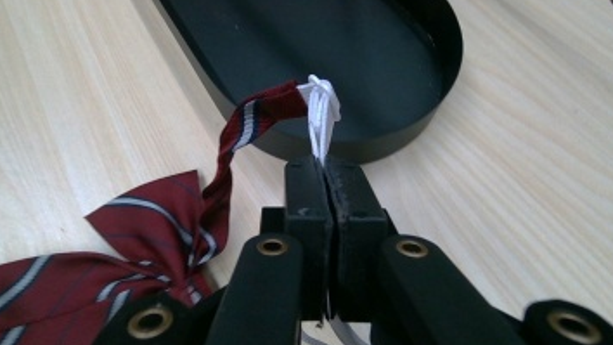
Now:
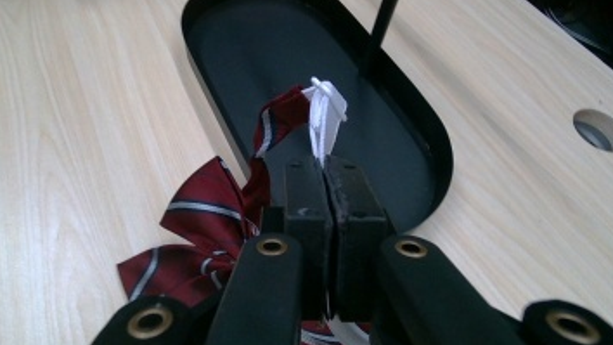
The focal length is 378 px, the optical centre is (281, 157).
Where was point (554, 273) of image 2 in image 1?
[599, 169]
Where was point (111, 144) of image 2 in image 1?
[43, 68]
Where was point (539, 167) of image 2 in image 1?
[570, 51]
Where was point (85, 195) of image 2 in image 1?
[12, 127]
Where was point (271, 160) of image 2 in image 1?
[237, 69]
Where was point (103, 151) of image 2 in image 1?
[33, 77]
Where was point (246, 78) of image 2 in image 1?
out of view
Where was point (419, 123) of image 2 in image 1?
[418, 11]
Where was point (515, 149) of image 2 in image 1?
[538, 34]
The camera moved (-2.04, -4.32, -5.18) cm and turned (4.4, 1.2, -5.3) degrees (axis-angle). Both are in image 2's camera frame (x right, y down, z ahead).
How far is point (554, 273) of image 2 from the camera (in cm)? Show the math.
Match in image 1: (599, 169)
Lens distortion: small
Without the rotation = (599, 169) rotated by (-4.4, -1.2, 5.3) degrees = (585, 226)
Disparity in y = 226 − 273 = -47 px
Pixels from centre = 226 − 157 = 69 px
Depth = (focal length × move down − pixels from centre × move ahead) / disparity = (378 × (-4.32) − 69 × (-5.18)) / (-47) = (-1632.96 − (-357.42)) / (-47) = -1275.54 / (-47) = 27.1 cm
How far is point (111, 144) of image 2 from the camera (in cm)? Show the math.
Match in image 1: (43, 68)
Lens distortion: small
Without the rotation = (43, 68) rotated by (-4.4, -1.2, 5.3) degrees = (44, 75)
Disparity in y = 75 − 144 = -69 px
Pixels from centre = 75 − 157 = -82 px
Depth = (focal length × move down − pixels from centre × move ahead) / disparity = (378 × (-4.32) − (-82) × (-5.18)) / (-69) = (-1632.96 − 424.76) / (-69) = -2057.72 / (-69) = 29.8 cm
